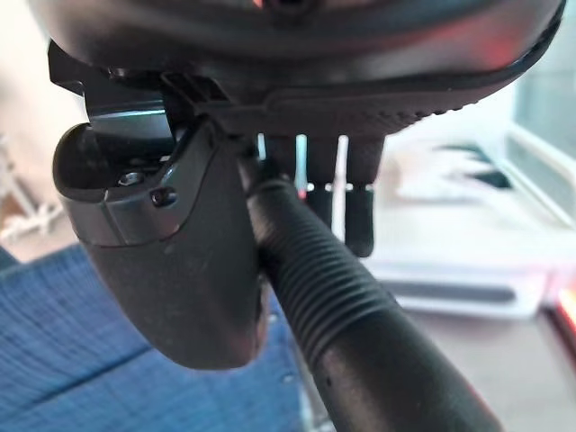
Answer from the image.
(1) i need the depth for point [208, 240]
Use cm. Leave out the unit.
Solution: 6.2
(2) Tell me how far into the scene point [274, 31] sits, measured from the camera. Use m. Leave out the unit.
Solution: 0.044
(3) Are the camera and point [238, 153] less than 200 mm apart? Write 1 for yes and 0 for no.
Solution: 1
